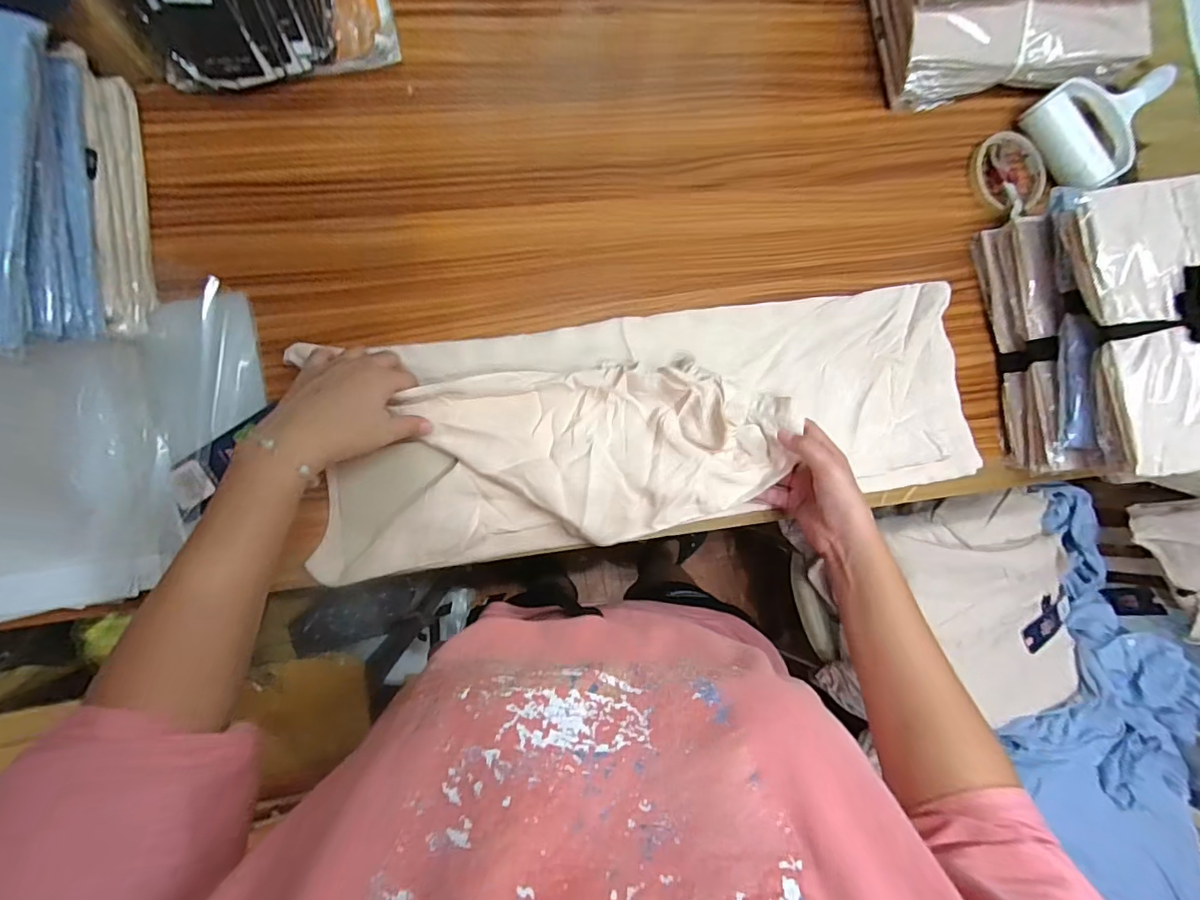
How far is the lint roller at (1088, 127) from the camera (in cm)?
54.3
